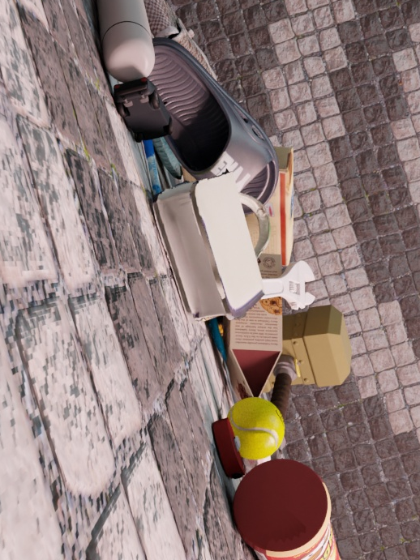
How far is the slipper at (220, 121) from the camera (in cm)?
93.4
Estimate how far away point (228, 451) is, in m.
0.708
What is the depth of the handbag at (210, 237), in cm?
82.9
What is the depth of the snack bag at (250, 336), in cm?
102.8
